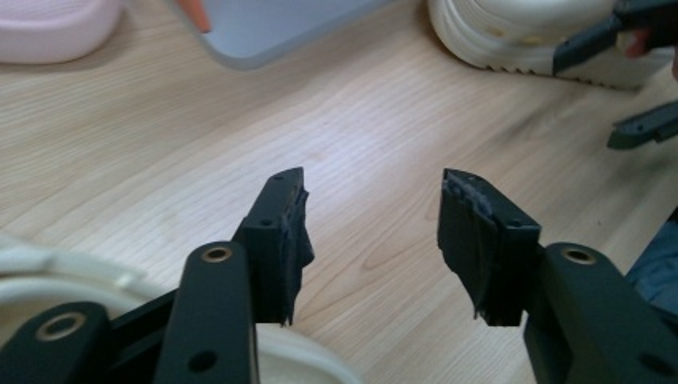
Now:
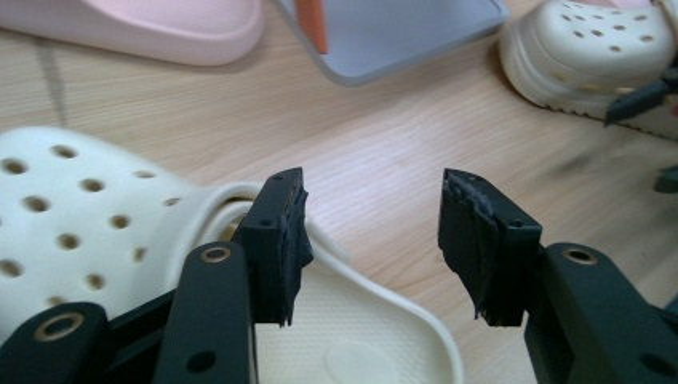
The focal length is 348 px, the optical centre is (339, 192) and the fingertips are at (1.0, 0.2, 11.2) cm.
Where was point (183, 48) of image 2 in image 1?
[4, 42]
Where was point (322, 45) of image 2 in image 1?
[203, 22]
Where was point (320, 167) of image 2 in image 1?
[212, 175]
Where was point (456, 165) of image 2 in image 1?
[384, 150]
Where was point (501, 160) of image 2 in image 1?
[438, 136]
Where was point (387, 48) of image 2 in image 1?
[291, 17]
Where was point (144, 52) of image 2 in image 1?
out of view
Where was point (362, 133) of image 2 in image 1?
[265, 126]
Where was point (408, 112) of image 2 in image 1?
[322, 93]
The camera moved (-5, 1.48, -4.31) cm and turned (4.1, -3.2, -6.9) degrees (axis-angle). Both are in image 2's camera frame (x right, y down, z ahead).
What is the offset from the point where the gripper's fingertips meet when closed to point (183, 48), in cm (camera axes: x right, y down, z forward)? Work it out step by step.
Same point in image 1: (4, 42)
Lens distortion: small
Without the rotation = (4, 42) rotated by (-4.1, 3.2, 6.9) degrees = (66, 42)
Shift in x = 66 − 183 = -117 px
Pixels from centre = 66 − 339 = -273 px
Depth = (focal length × move right − pixels from centre × move ahead) ÷ shift = (348 × (-5) − (-273) × (-4.31)) ÷ (-117) = (-1740 − 1176.63) ÷ (-117) = -2916.63 ÷ (-117) = 24.9 cm
Right of the camera = (x − centre x) × depth ÷ focal length = (183 − 339) × 24.9 ÷ 348 = -11.2 cm
Down from the camera = (y − centre y) × depth ÷ focal length = (48 − 192) × 24.9 ÷ 348 = -10.3 cm
From the fingertips = (right, down, depth) − fingertips = (-11.2, -10.3, 24.9) − (1.0, 0.2, 11.2) = (-12.2, -10.5, 13.7) cm
Is that point where the fingertips would close? no
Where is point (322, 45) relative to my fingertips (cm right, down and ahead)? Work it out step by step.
Same point in image 1: (203, 22)
Lens distortion: small
Without the rotation = (203, 22) rotated by (-4.1, 3.2, 6.9) degrees = (248, 41)
Shift in x = 248 − 322 = -74 px
Pixels from centre = 248 − 339 = -91 px
Depth = (focal length × move right − pixels from centre × move ahead) ÷ shift = (348 × (-5) − (-91) × (-4.31)) ÷ (-74) = (-1740 − 392.21) ÷ (-74) = -2132.21 ÷ (-74) = 28.8 cm
Right of the camera = (x − centre x) × depth ÷ focal length = (322 − 339) × 28.8 ÷ 348 = -1.4 cm
Down from the camera = (y − centre y) × depth ÷ focal length = (45 − 192) × 28.8 ÷ 348 = -12.2 cm
From the fingertips = (right, down, depth) − fingertips = (-1.4, -12.2, 28.8) − (1.0, 0.2, 11.2) = (-2.4, -12.4, 17.6) cm
Is that point where the fingertips would close? no
